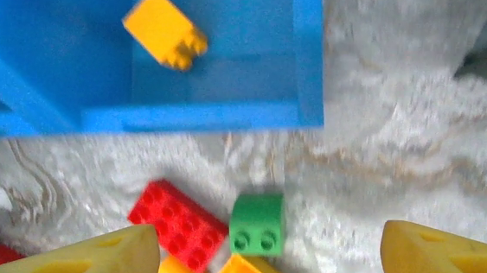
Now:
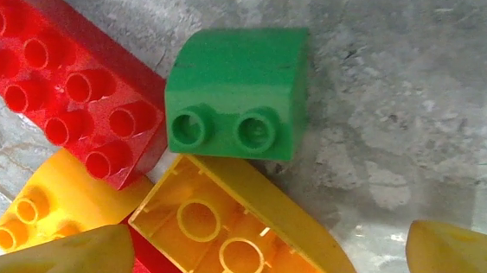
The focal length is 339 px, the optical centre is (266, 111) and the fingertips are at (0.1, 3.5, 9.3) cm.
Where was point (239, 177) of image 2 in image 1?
[259, 264]
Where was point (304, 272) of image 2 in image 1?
out of view
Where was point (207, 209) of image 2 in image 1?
out of view
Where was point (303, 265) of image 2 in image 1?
out of view
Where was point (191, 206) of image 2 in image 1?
out of view
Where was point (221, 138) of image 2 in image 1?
[252, 246]
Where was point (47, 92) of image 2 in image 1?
[169, 229]
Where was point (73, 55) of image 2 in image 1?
[183, 211]
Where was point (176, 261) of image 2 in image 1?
out of view
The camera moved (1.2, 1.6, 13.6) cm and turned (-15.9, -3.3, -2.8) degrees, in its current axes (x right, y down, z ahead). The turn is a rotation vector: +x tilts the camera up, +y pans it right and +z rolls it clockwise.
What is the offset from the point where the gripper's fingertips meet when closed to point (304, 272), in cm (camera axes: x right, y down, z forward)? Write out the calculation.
In image 1: out of view, so can't triangulate
Depth by eye ≈ 9.3 cm
Right of the camera = (x - centre x) * depth / focal length = (304 - 266) * 9.3 / 339 = 1.0 cm
Down from the camera = (y - centre y) * depth / focal length = (272 - 111) * 9.3 / 339 = 4.4 cm
Offset = (right, down, depth) - fingertips = (1.0, 4.4, 9.3) - (0.1, 3.5, 9.3) = (0.9, 0.9, 0.0) cm
Would the fingertips close on that exact spot? yes
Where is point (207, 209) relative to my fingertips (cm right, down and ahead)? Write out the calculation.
In image 1: out of view, so can't triangulate
Depth by eye ≈ 10.0 cm
Right of the camera = (x - centre x) * depth / focal length = (207 - 266) * 10.0 / 339 = -1.7 cm
Down from the camera = (y - centre y) * depth / focal length = (209 - 111) * 10.0 / 339 = 2.9 cm
Offset = (right, down, depth) - fingertips = (-1.7, 2.9, 10.0) - (0.1, 3.5, 9.3) = (-1.8, -0.6, 0.7) cm
Would the fingertips close on that exact spot? maybe
